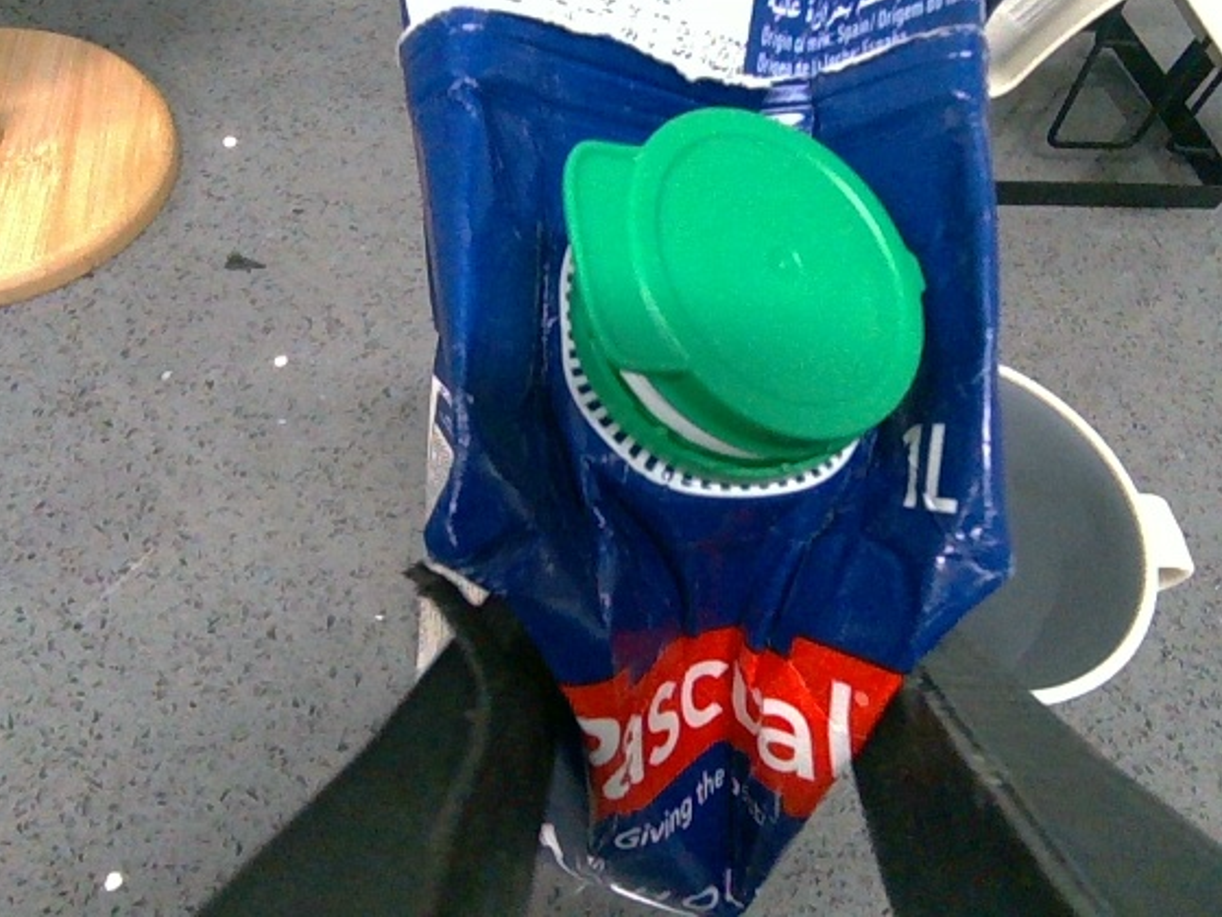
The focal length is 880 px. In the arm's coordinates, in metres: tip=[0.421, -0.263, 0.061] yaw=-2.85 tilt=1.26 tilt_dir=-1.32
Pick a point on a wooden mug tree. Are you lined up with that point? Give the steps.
Wooden mug tree: pixel (42, 140)
Spot straight below the gripper: (692, 565)
Error right in the image: about -0.199 m
Error up in the image: about 0.221 m
Image right, in the arm's axes = (cos(yaw), sin(yaw)) = (cos(-2.85), sin(-2.85)) = (-0.958, -0.287)
Image up, in the arm's axes = (-sin(yaw), cos(yaw)) = (0.287, -0.958)
Move = error right * image right + error up * image up = -0.199 * (-0.958, -0.287) + 0.221 * (0.287, -0.958) = (0.254, -0.155) m
Target = tip + move = (0.421, -0.263) + (0.254, -0.155) = (0.675, -0.418) m
Length of the move = sqrt(0.254^2 + (-0.155)^2) = 0.298 m
Lined up (within 0.02 m)? 0.298 >= 0.02, so no
